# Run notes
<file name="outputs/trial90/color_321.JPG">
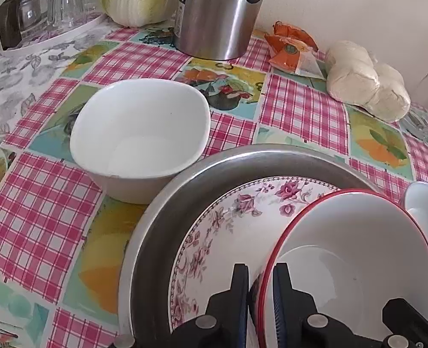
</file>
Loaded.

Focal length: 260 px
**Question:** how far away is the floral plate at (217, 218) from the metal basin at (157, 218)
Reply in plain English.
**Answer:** roughly 3.9 cm

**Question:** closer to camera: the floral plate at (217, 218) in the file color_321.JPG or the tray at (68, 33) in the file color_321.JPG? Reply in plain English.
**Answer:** The nearer one is the floral plate.

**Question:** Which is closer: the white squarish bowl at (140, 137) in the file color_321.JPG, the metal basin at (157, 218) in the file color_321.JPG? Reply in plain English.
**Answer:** The closer one is the metal basin.

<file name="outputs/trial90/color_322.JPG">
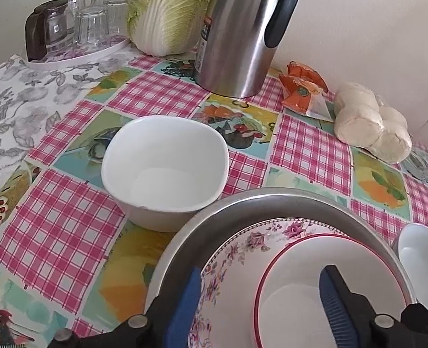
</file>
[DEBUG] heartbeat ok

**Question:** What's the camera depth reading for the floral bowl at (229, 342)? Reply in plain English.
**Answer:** It's about 15.8 cm away.

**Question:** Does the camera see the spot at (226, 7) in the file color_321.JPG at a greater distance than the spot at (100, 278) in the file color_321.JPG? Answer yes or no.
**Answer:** yes

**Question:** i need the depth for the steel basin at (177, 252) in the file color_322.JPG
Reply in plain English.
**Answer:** Somewhere near 17.4 cm.

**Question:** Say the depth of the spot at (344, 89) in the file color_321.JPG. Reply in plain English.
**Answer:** Looks like 34.6 cm.

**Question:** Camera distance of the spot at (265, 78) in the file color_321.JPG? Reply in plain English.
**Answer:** Around 36.8 cm.

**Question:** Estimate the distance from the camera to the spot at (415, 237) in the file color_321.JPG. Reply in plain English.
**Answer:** 11.1 cm, roughly.

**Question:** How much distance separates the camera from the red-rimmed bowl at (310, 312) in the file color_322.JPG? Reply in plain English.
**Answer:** Depth: 18.7 cm.

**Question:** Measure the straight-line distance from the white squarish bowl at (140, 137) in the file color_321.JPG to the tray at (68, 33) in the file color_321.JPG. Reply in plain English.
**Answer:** About 31.8 cm.

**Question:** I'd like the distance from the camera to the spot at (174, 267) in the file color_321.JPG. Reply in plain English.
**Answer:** The camera is 13.8 cm from the spot at (174, 267) in the file color_321.JPG.

